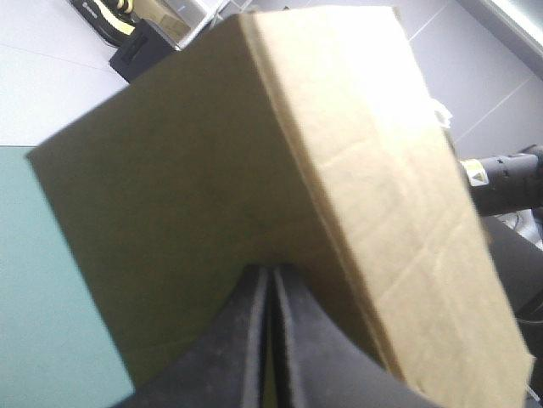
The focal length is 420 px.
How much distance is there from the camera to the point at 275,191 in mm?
113

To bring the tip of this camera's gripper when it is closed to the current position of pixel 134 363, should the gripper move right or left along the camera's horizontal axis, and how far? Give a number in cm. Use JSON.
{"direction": "left", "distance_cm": 4.8}

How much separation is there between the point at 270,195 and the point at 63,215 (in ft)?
0.252

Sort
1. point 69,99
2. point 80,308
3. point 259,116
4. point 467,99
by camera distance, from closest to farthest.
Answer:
point 259,116 < point 80,308 < point 69,99 < point 467,99

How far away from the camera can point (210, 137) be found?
11.6 cm

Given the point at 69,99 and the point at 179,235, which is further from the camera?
the point at 69,99

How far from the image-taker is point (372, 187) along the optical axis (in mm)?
135

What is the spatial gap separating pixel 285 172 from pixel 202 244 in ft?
0.115

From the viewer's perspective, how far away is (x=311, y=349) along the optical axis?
75 mm

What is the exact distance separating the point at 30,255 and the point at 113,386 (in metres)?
0.162

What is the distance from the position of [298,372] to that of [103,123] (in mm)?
95

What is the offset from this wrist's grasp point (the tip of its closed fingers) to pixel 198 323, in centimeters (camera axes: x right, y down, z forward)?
(-2.3, 1.2, 1.1)

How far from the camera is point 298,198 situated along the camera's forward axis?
111 millimetres

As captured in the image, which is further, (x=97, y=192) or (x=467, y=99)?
(x=467, y=99)

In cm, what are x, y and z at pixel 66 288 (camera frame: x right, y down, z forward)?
(-21.5, 11.3, 45.3)

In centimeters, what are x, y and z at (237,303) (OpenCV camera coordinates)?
(-0.7, 2.6, 9.2)

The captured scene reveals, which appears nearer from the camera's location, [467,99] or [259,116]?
[259,116]

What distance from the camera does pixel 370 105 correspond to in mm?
154

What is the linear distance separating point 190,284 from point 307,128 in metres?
0.060

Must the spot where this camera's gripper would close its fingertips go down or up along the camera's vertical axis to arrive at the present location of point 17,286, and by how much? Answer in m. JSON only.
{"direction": "down", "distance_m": 0.070}

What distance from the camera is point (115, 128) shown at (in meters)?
0.127

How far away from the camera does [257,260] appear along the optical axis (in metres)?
0.119

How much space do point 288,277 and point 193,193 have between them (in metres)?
0.038

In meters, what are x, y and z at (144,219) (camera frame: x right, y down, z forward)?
(-0.038, 0.011, 0.131)

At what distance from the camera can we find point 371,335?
0.112m

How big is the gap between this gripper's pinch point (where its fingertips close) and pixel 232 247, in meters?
0.017

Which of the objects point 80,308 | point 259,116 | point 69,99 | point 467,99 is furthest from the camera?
point 467,99
